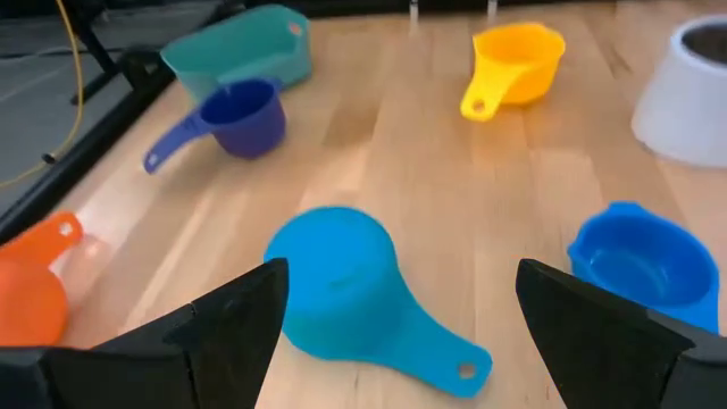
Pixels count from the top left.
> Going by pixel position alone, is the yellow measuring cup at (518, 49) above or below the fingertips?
In the image, the yellow measuring cup at (518, 49) is above the fingertips.
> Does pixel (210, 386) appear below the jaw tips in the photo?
Yes.
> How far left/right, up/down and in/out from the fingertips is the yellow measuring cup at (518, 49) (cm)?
14.0 cm to the right, 8.0 cm up and 30.2 cm forward, relative to the hand.
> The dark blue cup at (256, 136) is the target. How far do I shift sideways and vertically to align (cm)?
Adjust 11.3 cm to the left and 0.2 cm up.
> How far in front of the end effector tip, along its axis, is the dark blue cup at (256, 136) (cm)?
Around 24.3 cm forward.
